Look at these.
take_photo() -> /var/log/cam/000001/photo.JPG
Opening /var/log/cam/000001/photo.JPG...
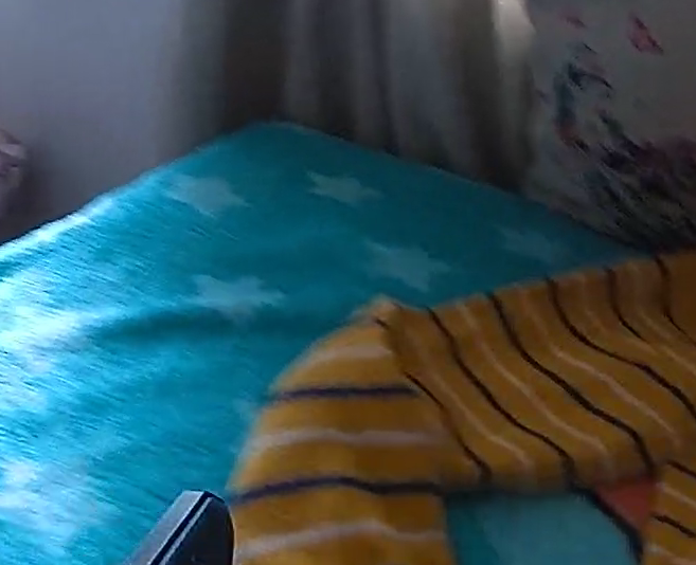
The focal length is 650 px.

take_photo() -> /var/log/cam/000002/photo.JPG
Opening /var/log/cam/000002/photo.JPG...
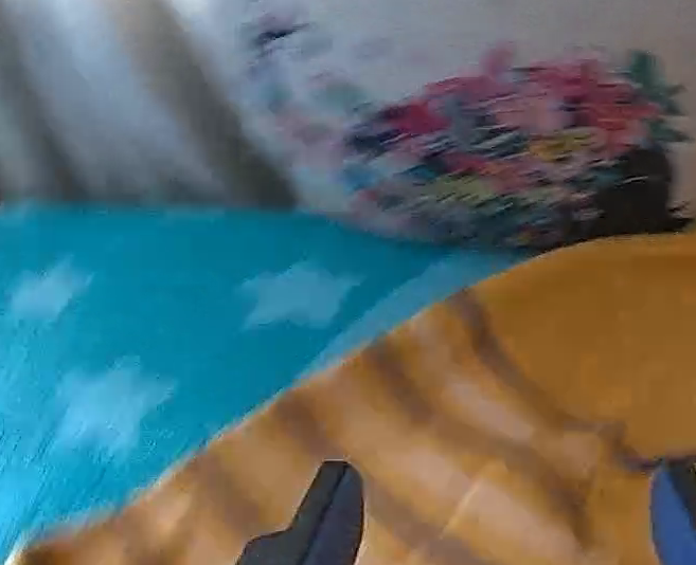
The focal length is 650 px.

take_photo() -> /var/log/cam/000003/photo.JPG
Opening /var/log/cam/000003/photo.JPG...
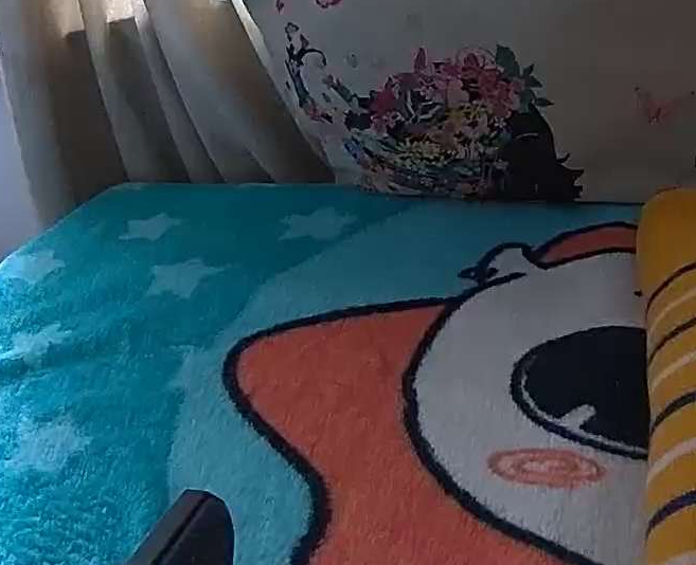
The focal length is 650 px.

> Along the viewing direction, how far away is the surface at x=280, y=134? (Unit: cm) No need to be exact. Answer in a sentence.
The camera is separated from the surface at x=280, y=134 by 59 centimeters.
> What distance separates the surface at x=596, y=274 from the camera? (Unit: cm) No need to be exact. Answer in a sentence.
The image puts the surface at x=596, y=274 at a depth of 37 centimeters.
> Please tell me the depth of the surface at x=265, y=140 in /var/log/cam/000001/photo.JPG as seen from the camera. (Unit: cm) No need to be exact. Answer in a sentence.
The scene depth at the surface at x=265, y=140 in /var/log/cam/000001/photo.JPG is 57 centimeters.
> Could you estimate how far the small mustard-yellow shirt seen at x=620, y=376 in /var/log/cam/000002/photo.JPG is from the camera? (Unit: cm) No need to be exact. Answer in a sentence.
The scene depth at the small mustard-yellow shirt seen at x=620, y=376 in /var/log/cam/000002/photo.JPG is 25 centimeters.
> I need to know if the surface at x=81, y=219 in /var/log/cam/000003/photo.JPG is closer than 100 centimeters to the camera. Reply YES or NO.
YES
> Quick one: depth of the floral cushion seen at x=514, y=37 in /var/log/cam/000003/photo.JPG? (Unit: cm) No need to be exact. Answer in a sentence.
In camera coordinates, the floral cushion seen at x=514, y=37 in /var/log/cam/000003/photo.JPG has a depth of 36 centimeters.
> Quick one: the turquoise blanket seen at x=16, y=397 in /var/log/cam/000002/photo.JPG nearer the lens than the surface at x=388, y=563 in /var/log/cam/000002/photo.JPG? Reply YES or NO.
NO
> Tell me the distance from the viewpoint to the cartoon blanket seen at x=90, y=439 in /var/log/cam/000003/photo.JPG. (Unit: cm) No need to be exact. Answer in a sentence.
The cartoon blanket seen at x=90, y=439 in /var/log/cam/000003/photo.JPG is at a depth of 33 centimeters.
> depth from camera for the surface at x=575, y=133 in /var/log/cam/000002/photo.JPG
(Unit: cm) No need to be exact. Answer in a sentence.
From where the picture was taken, the surface at x=575, y=133 in /var/log/cam/000002/photo.JPG is about 26 centimeters away.
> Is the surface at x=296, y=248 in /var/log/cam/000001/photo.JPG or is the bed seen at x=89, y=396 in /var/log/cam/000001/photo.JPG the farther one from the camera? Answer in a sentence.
Depth comparison of the surface at x=296, y=248 in /var/log/cam/000001/photo.JPG and the bed seen at x=89, y=396 in /var/log/cam/000001/photo.JPG: the farther is the surface at x=296, y=248 in /var/log/cam/000001/photo.JPG.
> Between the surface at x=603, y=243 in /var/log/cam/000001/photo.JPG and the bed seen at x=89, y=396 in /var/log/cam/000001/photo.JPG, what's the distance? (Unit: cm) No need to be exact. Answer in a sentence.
A string stretched from the surface at x=603, y=243 in /var/log/cam/000001/photo.JPG to the bed seen at x=89, y=396 in /var/log/cam/000001/photo.JPG would measure 37 centimeters.
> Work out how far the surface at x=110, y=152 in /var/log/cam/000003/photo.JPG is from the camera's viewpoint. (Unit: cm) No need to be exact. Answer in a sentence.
Looking through the camera, the surface at x=110, y=152 in /var/log/cam/000003/photo.JPG is about 67 centimeters away.
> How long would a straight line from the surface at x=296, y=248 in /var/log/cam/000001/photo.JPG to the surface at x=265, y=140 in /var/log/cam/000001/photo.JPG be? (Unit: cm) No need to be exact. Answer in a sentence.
The distance from the surface at x=296, y=248 in /var/log/cam/000001/photo.JPG to the surface at x=265, y=140 in /var/log/cam/000001/photo.JPG is 17 centimeters.
